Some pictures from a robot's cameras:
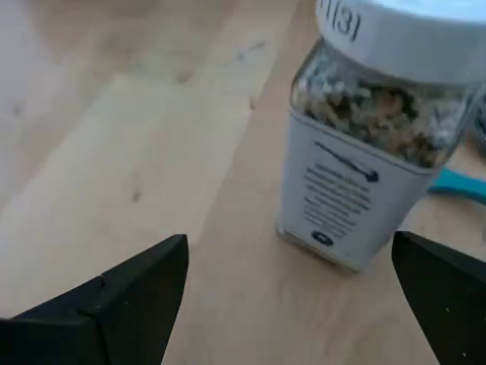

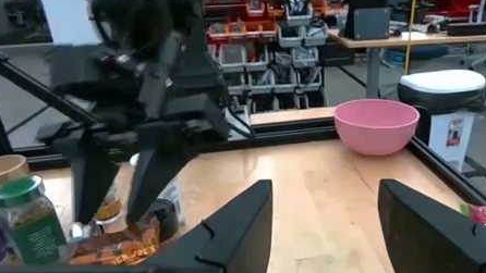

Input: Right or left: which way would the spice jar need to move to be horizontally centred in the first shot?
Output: left
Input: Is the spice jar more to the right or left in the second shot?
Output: left
